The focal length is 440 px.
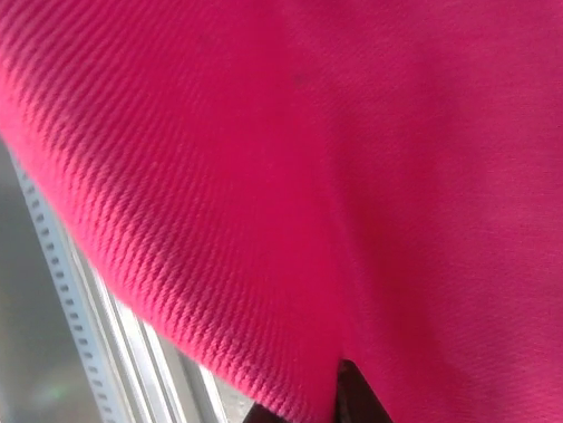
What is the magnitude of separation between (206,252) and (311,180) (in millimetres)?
49

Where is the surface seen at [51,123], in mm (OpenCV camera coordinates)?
(-36, -14, 71)

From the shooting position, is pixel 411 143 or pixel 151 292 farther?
pixel 411 143

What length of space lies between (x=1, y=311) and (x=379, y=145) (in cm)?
50.2

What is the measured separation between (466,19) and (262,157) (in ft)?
0.20

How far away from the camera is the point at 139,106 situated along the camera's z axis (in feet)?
0.25

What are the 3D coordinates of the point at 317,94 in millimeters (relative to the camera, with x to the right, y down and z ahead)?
(10, -32, 120)

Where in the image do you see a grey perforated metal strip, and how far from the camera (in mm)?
[85,336], 334 mm

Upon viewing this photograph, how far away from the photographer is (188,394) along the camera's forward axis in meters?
0.25

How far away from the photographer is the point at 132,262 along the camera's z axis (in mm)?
75

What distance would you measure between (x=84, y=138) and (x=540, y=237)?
0.347 feet

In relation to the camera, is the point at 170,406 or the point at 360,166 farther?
the point at 170,406

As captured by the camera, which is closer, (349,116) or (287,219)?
(287,219)

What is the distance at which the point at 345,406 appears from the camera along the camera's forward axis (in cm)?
7.1

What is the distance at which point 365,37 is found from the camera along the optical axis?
0.12m

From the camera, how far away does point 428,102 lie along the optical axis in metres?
0.12

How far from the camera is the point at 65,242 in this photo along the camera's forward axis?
0.32m

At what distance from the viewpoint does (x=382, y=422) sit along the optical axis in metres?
0.06
